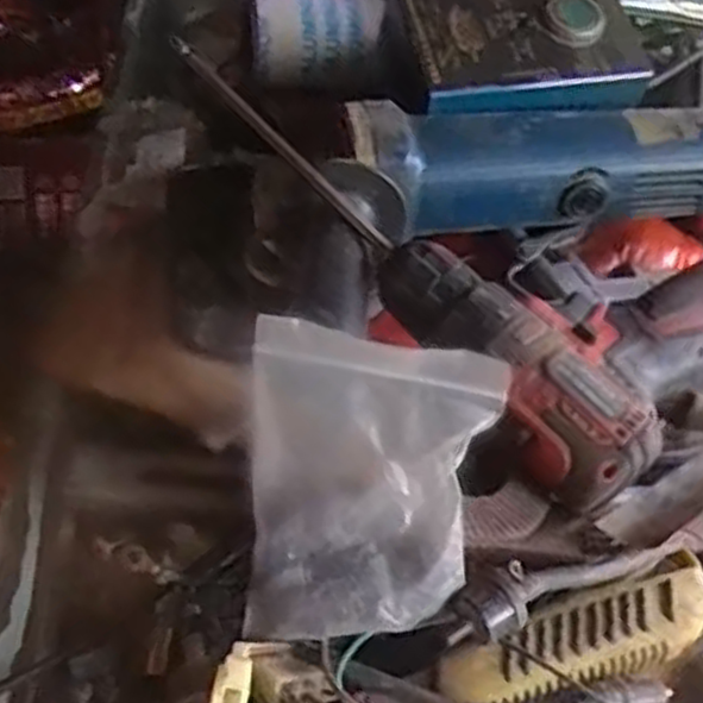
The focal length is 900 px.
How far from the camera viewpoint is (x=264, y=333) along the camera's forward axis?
34.4cm

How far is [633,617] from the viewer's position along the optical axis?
0.353 metres

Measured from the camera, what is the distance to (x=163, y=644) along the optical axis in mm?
355

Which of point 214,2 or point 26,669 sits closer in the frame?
point 26,669

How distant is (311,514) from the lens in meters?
0.340

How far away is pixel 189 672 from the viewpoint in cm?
33.0

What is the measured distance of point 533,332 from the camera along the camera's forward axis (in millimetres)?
386

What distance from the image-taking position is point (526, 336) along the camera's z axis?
38.4 cm

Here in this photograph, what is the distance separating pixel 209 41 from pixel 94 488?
63.0 cm

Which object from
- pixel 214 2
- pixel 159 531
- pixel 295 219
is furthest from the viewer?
pixel 214 2

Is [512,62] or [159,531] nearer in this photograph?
[159,531]

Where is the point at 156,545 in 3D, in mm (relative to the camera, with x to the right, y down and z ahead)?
(-87, 86, 398)

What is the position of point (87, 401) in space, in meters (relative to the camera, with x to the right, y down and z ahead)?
(-0.136, 0.026, 0.459)

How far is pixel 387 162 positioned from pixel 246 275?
11.0cm

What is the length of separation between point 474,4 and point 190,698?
1.344ft

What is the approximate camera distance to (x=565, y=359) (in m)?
0.381

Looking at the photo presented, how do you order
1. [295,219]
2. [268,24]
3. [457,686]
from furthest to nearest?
[268,24] → [295,219] → [457,686]

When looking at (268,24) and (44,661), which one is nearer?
(44,661)

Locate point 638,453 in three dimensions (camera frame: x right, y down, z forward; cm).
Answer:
(11.5, 4.1, 36.6)

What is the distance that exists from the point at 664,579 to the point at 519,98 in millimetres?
268

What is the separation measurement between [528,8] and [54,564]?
402 millimetres

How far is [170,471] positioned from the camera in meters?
0.405

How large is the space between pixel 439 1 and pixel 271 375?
29.8 cm
